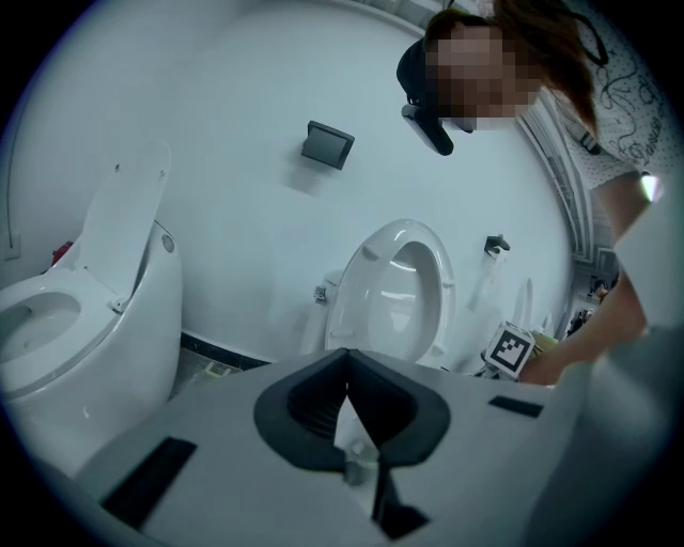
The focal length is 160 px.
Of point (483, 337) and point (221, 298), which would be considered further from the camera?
point (483, 337)

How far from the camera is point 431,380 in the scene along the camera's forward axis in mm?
65

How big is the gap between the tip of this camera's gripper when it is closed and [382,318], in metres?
0.32

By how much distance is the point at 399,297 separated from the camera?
0.42 meters

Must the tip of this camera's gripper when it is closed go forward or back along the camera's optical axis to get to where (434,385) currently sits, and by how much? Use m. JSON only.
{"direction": "back", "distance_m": 0.049}

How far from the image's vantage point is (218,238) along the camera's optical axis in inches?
21.34

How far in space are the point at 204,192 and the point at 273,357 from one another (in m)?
0.77

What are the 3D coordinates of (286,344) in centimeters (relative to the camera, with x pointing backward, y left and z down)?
(-66.6, 25.3, 32.1)

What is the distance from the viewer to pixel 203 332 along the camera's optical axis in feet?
1.92

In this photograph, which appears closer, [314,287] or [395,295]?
[395,295]

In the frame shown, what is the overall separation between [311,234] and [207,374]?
0.69 metres

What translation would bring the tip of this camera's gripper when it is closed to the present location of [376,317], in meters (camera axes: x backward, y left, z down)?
(-0.289, -0.077, 0.061)

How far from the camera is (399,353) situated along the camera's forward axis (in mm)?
408

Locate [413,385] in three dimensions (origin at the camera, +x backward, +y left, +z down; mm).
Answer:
(-63, -32, 52)

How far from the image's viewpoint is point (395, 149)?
1.996 ft

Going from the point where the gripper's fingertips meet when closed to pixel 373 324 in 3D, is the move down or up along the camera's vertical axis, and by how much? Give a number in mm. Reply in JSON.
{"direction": "down", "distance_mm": 77}

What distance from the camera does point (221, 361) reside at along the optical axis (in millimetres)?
612

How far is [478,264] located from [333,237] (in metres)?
0.89

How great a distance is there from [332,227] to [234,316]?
1.850ft

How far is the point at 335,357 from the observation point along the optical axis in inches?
3.82

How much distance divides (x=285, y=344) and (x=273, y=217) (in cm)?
54.3

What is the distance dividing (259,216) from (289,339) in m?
0.53

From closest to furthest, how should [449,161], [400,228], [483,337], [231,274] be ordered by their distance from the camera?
[400,228]
[231,274]
[449,161]
[483,337]

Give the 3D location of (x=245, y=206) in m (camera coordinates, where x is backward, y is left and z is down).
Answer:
(-0.544, 0.380, -0.257)

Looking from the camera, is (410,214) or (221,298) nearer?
(221,298)

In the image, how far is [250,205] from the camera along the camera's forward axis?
0.55m

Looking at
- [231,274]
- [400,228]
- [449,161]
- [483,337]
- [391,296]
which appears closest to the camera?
[400,228]
